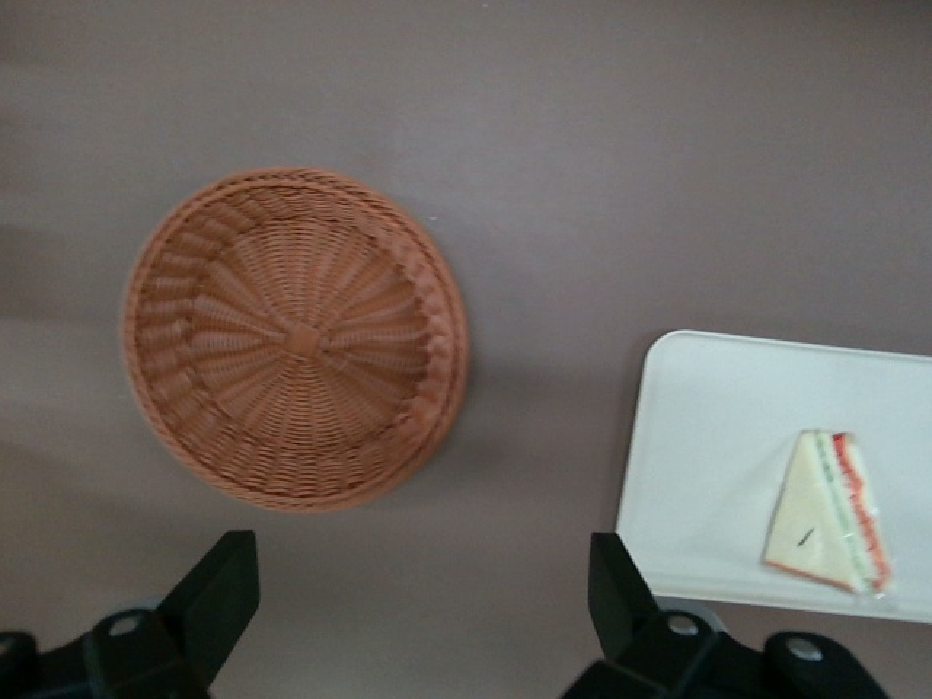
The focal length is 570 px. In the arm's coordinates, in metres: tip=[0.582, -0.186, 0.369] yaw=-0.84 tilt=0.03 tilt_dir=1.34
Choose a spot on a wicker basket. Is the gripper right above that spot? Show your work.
Wicker basket: at (296, 345)
Going straight down, the gripper lands at: (459, 367)
Gap right in the picture ≈ -0.149 m
Gap up in the picture ≈ 0.014 m
Picture right, in the arm's axes = (cos(yaw), sin(yaw)) = (cos(-0.84), sin(-0.84)) = (0.667, -0.745)
Picture up, in the arm's axes = (-sin(yaw), cos(yaw)) = (0.745, 0.667)
Move = gap right × picture right + gap up × picture up = -0.149 × (0.667, -0.745) + 0.014 × (0.745, 0.667) = (-0.089, 0.120) m
New position = tip + move = (0.582, -0.186) + (-0.089, 0.120) = (0.493, -0.066) m
Distance to move = √((-0.089)² + 0.120²) = 0.149 m
Lined up (within 0.02 m)? 0.149 ≥ 0.02, so no
